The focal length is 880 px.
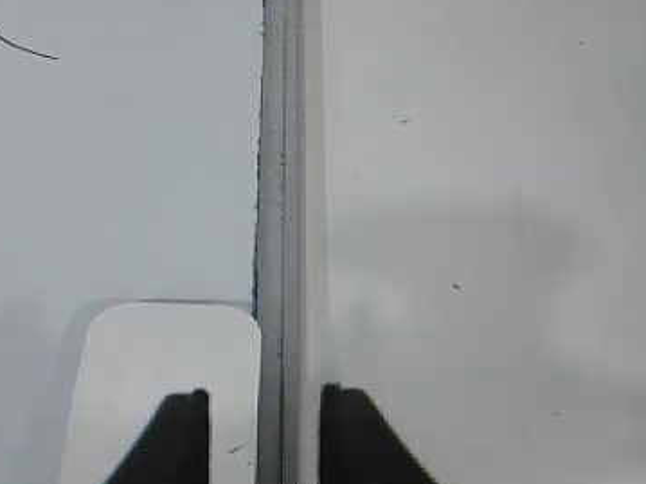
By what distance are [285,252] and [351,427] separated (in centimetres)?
26.9

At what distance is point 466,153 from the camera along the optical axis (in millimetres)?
413

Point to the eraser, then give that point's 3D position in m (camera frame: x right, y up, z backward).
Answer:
[159,358], at (-0.057, -0.041, -0.304)

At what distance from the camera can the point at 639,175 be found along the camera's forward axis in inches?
16.16

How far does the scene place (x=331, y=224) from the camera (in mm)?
385

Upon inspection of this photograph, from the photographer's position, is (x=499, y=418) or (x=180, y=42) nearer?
(x=499, y=418)

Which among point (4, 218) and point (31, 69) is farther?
point (31, 69)

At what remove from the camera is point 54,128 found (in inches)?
15.92

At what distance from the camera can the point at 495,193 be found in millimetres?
400

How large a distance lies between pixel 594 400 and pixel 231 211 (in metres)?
0.165

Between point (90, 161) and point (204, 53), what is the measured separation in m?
0.085

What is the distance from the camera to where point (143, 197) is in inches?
15.13

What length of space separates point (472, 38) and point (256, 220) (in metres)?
0.160

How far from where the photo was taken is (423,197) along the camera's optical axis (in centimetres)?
39.7

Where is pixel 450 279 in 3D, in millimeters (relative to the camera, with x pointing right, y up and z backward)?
(53, -16, -373)

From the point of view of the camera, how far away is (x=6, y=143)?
39.8 cm

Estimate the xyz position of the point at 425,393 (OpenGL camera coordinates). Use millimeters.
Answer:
(39, -58, -342)
